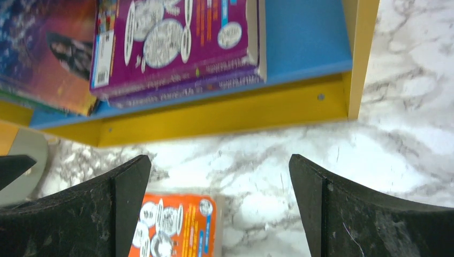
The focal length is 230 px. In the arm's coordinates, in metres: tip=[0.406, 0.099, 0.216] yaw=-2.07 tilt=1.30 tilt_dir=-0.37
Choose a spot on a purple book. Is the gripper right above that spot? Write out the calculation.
Purple book: pixel (169, 42)
Spot straight below the gripper: (285, 194)
Gap right in the image ≈ -0.059 m
Gap up in the image ≈ 0.127 m
Image right, in the arm's axes = (cos(yaw), sin(yaw)) = (cos(-2.07), sin(-2.07)) = (-0.479, -0.878)
Image up, in the arm's axes = (-sin(yaw), cos(yaw)) = (0.878, -0.479)
Move = gap right × image right + gap up × image up = -0.059 × (-0.479, -0.878) + 0.127 × (0.878, -0.479) = (0.140, -0.009) m
Goal = tip + move = (0.406, 0.099) + (0.140, -0.009) = (0.546, 0.090) m
Distance to move = √(0.140² + (-0.009)²) = 0.140 m
Lined up (within 0.02 m)? 0.140 ≥ 0.02, so no
